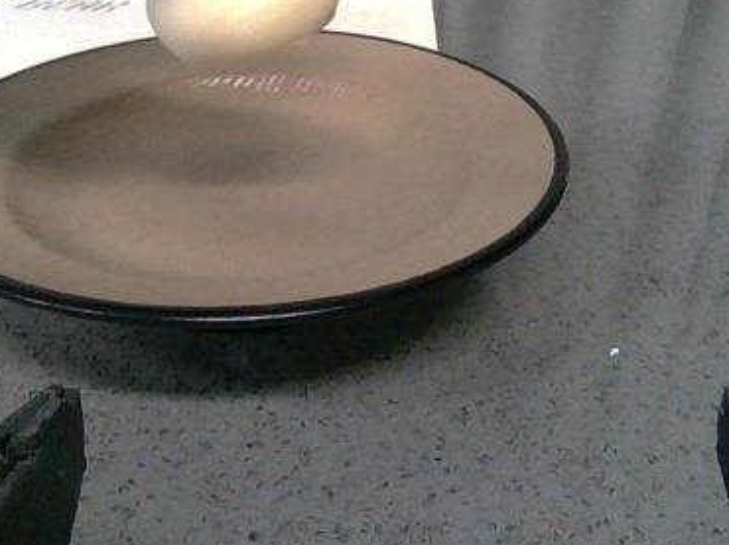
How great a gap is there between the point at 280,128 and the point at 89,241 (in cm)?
10.4

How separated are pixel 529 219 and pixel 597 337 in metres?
0.059

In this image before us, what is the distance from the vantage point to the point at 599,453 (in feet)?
0.717

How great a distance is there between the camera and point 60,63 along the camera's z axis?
1.059 ft

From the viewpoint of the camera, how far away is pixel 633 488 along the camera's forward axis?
0.683 feet

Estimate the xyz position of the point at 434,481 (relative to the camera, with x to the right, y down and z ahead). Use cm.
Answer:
(1.8, 5.4, 20.7)

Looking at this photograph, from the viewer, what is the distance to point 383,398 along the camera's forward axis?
0.232m

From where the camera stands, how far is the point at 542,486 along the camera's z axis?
0.680 ft

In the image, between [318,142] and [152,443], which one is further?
[318,142]

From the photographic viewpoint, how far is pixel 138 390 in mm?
230

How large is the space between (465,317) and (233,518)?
0.355 feet

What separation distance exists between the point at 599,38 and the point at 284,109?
305mm

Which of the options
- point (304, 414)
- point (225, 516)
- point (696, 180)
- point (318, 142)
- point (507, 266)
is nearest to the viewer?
point (225, 516)

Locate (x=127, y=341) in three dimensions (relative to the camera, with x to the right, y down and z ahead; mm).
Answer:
(-76, 22, 248)

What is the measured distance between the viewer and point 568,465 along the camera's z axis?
214 millimetres

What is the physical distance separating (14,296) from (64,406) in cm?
11.0

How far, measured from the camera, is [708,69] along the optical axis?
0.502m

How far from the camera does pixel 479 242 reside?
21.8cm

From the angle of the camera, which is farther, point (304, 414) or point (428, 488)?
point (304, 414)

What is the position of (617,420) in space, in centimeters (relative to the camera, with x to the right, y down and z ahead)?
(7.2, 4.2, 23.0)

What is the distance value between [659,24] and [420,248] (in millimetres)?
449

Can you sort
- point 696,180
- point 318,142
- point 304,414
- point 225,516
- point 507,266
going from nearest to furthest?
1. point 225,516
2. point 304,414
3. point 507,266
4. point 318,142
5. point 696,180

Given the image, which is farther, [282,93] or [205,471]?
[282,93]
